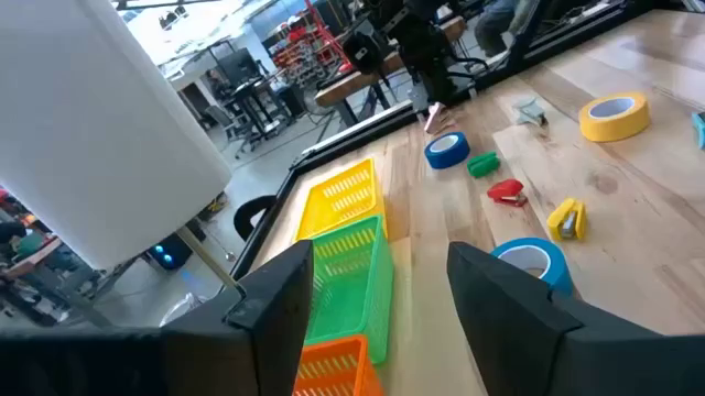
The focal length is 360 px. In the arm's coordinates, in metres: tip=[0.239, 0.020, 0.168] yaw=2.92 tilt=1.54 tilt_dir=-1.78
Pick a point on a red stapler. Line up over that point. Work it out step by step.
Red stapler: at (505, 191)
Spot straight below the gripper: below the picture
Gap right in the picture ≈ 0.094 m
Gap up in the picture ≈ 0.254 m
Picture right, in the arm's axes = (cos(yaw), sin(yaw)) = (cos(2.92), sin(2.92)) = (-0.976, 0.220)
Picture up, in the arm's axes = (-sin(yaw), cos(yaw)) = (-0.220, -0.976)
Move = gap right × picture right + gap up × picture up = 0.094 × (-0.976, 0.220) + 0.254 × (-0.220, -0.976) = (-0.148, -0.227) m
Goal = tip + move = (0.239, 0.020) + (-0.148, -0.227) = (0.091, -0.207) m
Distance to move = √((-0.148)² + (-0.227)²) = 0.271 m
Lined up before the move (within 0.02 m)? 0.271 ≥ 0.02, so no
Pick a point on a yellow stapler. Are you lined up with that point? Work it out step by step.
Yellow stapler: at (566, 220)
Spot straight below the gripper: below the picture
Gap right in the picture ≈ 0.116 m
Gap up in the picture ≈ 0.180 m
Picture right, in the arm's axes = (cos(yaw), sin(yaw)) = (cos(2.92), sin(2.92)) = (-0.976, 0.220)
Picture up, in the arm's axes = (-sin(yaw), cos(yaw)) = (-0.220, -0.976)
Move = gap right × picture right + gap up × picture up = 0.116 × (-0.976, 0.220) + 0.180 × (-0.220, -0.976) = (-0.153, -0.150) m
Goal = tip + move = (0.239, 0.020) + (-0.153, -0.150) = (0.086, -0.130) m
Distance to move = √((-0.153)² + (-0.150)²) = 0.214 m
Lined up (within 0.02 m)? 0.214 ≥ 0.02, so no
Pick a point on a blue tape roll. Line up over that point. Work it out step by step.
Blue tape roll: at (446, 152)
Spot straight below the gripper: below the picture
Gap right in the picture ≈ 0.072 m
Gap up in the picture ≈ 0.394 m
Picture right, in the arm's axes = (cos(yaw), sin(yaw)) = (cos(2.92), sin(2.92)) = (-0.976, 0.220)
Picture up, in the arm's axes = (-sin(yaw), cos(yaw)) = (-0.220, -0.976)
Move = gap right × picture right + gap up × picture up = 0.072 × (-0.976, 0.220) + 0.394 × (-0.220, -0.976) = (-0.157, -0.369) m
Goal = tip + move = (0.239, 0.020) + (-0.157, -0.369) = (0.082, -0.349) m
Distance to move = √((-0.157)² + (-0.369)²) = 0.401 m
Lined up before the move (within 0.02 m)? 0.401 ≥ 0.02, so no
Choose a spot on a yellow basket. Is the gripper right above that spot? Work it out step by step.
Yellow basket: at (346, 198)
Spot straight below the gripper: below the picture
Gap right in the picture ≈ -0.090 m
Gap up in the picture ≈ 0.415 m
Picture right, in the arm's axes = (cos(yaw), sin(yaw)) = (cos(2.92), sin(2.92)) = (-0.976, 0.220)
Picture up, in the arm's axes = (-sin(yaw), cos(yaw)) = (-0.220, -0.976)
Move = gap right × picture right + gap up × picture up = -0.090 × (-0.976, 0.220) + 0.415 × (-0.220, -0.976) = (-0.003, -0.425) m
Goal = tip + move = (0.239, 0.020) + (-0.003, -0.425) = (0.236, -0.405) m
Distance to move = √((-0.003)² + (-0.425)²) = 0.425 m
Lined up (within 0.02 m)? 0.425 ≥ 0.02, so no
